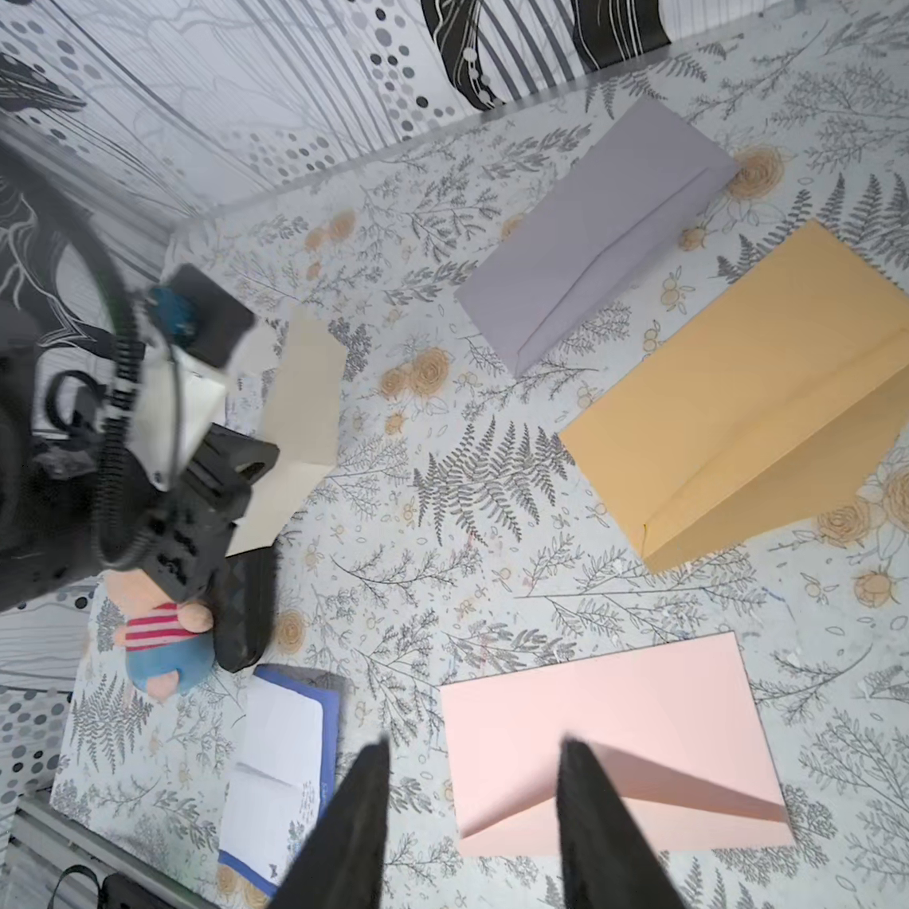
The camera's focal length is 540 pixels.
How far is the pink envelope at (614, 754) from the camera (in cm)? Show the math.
Physical span ≈ 21.7 cm
Opposite edges: (451, 772), (764, 738)
Span in pixels = √((764 - 451)² + (772 - 738)²) = 315 px
Distance = focal length · physical span / span in pixels = 540 · 21.7 / 315 = 37.2 cm
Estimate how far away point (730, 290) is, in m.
0.379
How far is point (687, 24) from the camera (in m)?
0.448
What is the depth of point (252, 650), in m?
0.498
